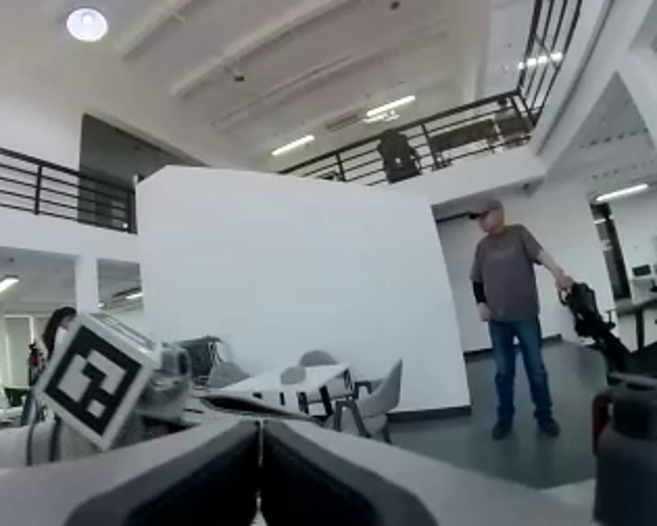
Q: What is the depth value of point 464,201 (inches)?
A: The estimated depth of point 464,201 from the camera is 178.1 in.
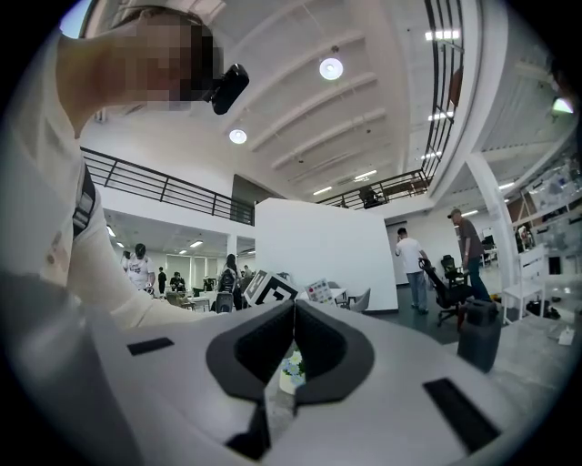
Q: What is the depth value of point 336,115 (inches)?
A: The estimated depth of point 336,115 from the camera is 161.0 in.
